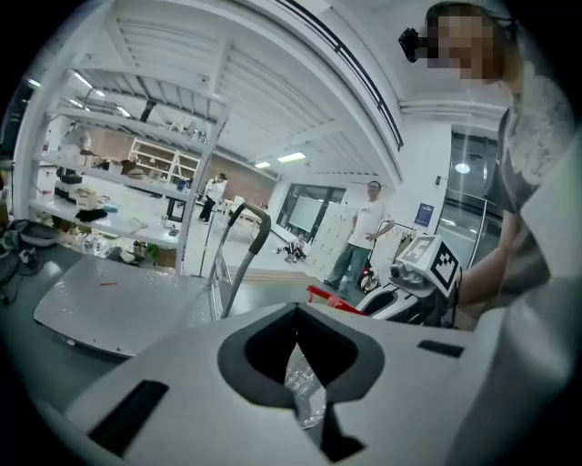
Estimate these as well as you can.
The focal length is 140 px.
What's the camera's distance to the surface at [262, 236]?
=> 1.6 ft
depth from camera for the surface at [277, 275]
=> 7.3 ft
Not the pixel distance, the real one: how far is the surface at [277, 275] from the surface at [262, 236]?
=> 6.1 ft
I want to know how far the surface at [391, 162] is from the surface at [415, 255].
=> 9.6 ft
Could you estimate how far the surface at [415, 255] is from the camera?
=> 0.6 ft
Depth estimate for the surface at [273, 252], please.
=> 12.0 ft
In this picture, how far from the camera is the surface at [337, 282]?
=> 7.0 ft
